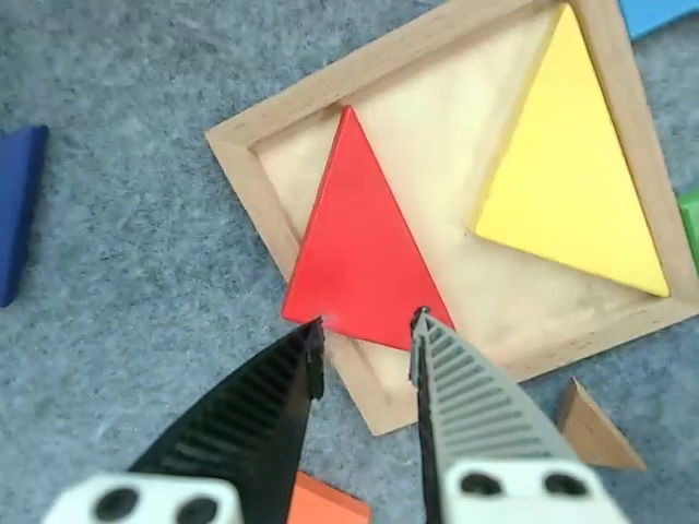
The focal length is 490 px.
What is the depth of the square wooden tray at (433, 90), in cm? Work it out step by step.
True span ~ 12.2 cm
Edge pixels: (396, 31), (530, 377)
Span in the image = sqrt((530 - 396)**2 + (377 - 31)**2) = 371 px
Depth = focal length * true span / span in the image = 490 * 12.2 / 371 = 16.1 cm
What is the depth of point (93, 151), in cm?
16.3
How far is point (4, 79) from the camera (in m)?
0.16
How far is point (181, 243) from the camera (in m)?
0.17
